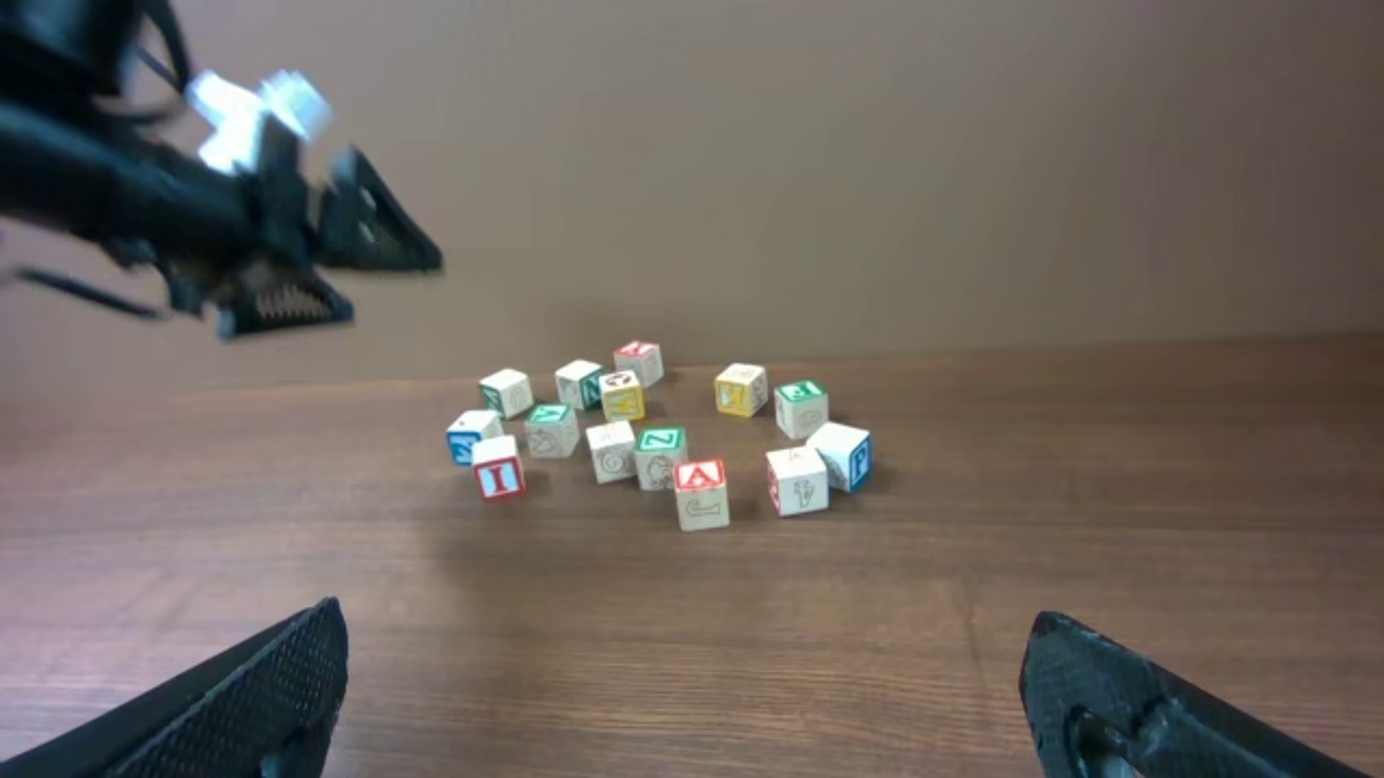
Input: Does a 2 inches opening suffice to grasp the plain whitish cube seen at column 801, row 489 across its width?
A: Yes B: No
Output: A
Input: Could you work out the distance between the plain whitish cube seen at column 801, row 489 and the stray cube seen at column 837, row 441?
A: 0.8 inches B: 1.7 inches
Output: B
